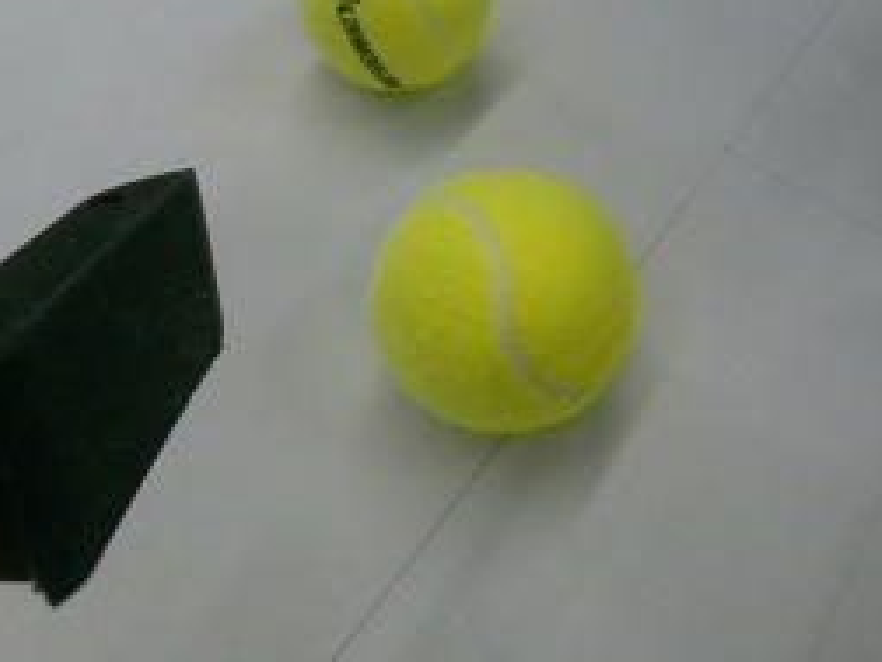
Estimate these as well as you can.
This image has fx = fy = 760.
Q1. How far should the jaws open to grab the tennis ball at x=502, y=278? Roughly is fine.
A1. Approximately 6 cm.

